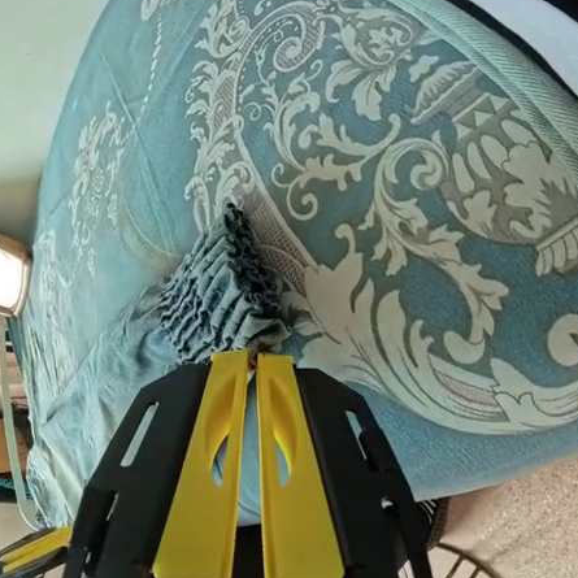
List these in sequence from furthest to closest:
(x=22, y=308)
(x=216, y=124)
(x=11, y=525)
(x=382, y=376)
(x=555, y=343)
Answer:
(x=11, y=525), (x=22, y=308), (x=216, y=124), (x=382, y=376), (x=555, y=343)

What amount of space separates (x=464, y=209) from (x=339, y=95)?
117mm

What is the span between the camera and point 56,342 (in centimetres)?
87.3

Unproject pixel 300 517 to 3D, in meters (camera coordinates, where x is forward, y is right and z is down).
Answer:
(0.063, 0.003, 0.045)

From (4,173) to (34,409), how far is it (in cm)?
90.6

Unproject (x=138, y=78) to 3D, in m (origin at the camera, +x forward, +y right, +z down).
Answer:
(0.522, -0.231, -0.354)

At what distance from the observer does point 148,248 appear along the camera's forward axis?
440 mm

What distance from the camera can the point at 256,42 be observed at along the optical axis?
30.1 centimetres

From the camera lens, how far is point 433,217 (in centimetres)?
17.6

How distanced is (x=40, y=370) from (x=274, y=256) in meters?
1.195

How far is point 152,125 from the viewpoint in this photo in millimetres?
450

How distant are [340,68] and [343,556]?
0.865 ft

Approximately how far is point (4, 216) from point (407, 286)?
1550 mm

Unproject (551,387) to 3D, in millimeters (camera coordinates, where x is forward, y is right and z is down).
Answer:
(130, 114, 36)

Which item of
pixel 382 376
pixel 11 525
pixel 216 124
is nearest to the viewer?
pixel 382 376

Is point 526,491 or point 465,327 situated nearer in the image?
point 465,327

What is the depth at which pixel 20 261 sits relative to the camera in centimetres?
116.9

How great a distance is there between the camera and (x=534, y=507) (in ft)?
1.873

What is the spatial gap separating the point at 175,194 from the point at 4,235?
122.5 centimetres

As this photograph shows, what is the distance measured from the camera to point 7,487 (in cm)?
208.1

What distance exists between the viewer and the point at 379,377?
0.184 m

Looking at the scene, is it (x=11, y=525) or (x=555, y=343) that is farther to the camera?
(x=11, y=525)

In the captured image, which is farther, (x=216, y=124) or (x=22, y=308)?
(x=22, y=308)
